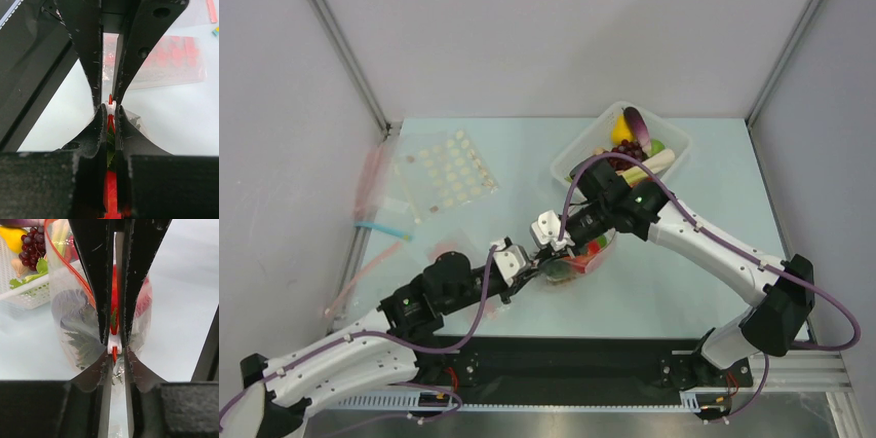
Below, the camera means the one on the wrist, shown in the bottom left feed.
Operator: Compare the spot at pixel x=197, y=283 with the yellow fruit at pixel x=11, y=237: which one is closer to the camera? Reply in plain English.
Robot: The spot at pixel x=197, y=283, it seems.
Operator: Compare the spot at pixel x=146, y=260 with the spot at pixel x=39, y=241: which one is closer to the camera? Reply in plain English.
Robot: The spot at pixel x=146, y=260 is closer to the camera.
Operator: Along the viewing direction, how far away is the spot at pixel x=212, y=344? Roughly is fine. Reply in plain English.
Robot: Depth: 13 in.
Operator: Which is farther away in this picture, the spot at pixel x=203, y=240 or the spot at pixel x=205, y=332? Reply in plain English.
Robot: the spot at pixel x=203, y=240
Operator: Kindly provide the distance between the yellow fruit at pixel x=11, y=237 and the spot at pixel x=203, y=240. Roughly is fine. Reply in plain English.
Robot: Approximately 22 in.
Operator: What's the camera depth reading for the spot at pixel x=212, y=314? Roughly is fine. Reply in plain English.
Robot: 14 in.
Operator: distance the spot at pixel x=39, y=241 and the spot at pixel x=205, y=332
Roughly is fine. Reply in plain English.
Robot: That's roughly 19 in.
